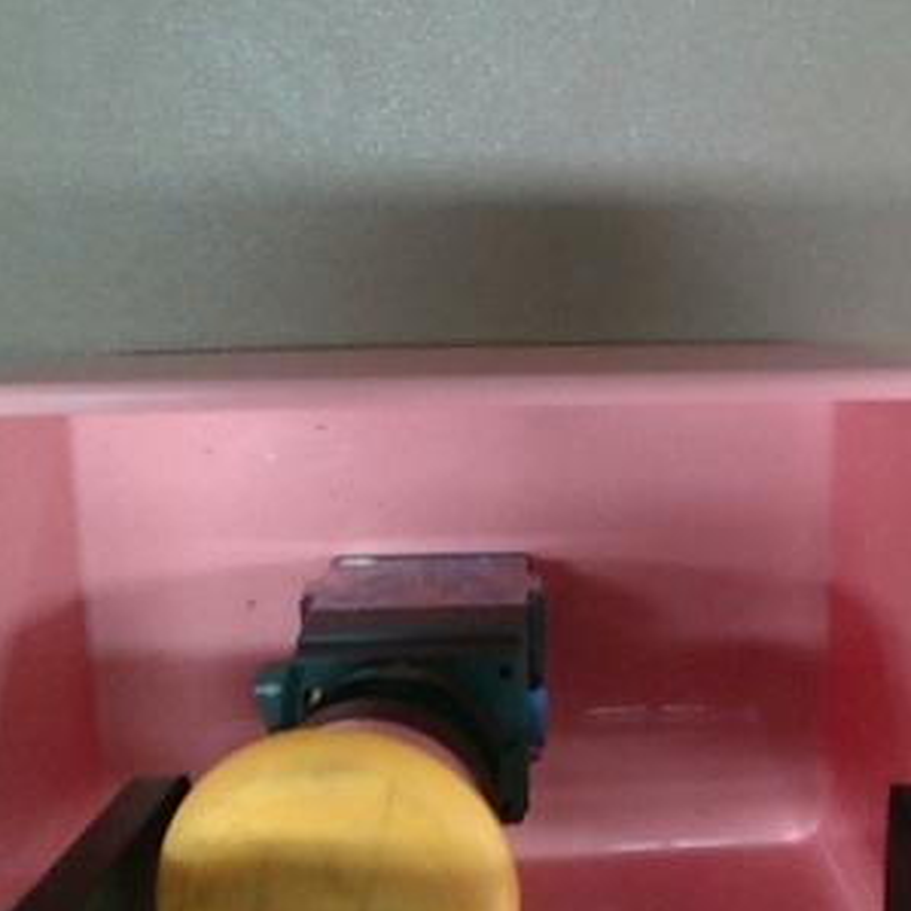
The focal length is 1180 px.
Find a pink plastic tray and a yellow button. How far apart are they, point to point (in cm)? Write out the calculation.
Pink plastic tray: pixel (22, 586), depth ≈ 17.2 cm
Yellow button: pixel (339, 891), depth ≈ 11.9 cm
Gap across the image ≈ 6.3 cm
Depth gap = 17.2 - 11.9 = 5.3 cm
Straight-line distance = sqrt(gap across the image^2 + depth gap^2) = sqrt(6.3^2 + 5.3^2) = 8.2 cm
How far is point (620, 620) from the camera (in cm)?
20.7
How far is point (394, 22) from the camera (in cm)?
18.7
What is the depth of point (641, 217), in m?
0.196
